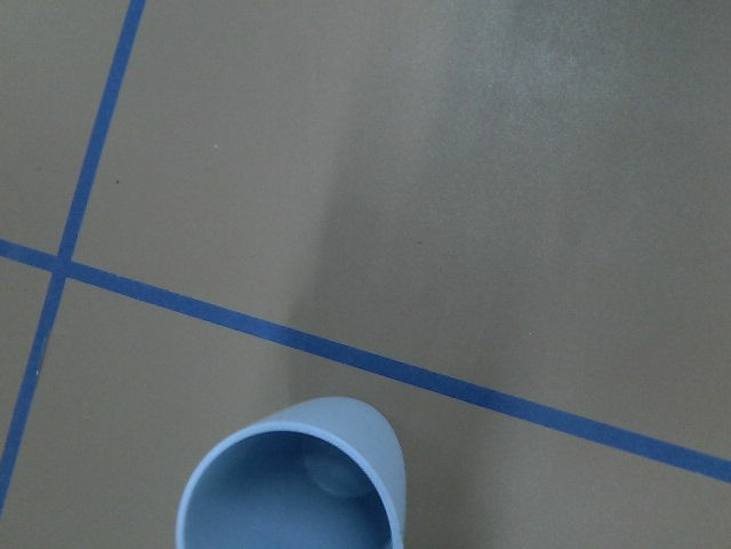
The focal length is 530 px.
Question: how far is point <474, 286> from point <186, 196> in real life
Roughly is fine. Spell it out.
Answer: seventeen centimetres

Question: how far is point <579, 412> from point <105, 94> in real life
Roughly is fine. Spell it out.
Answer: thirty-two centimetres

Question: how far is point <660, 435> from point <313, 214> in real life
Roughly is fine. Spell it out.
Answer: twenty-one centimetres

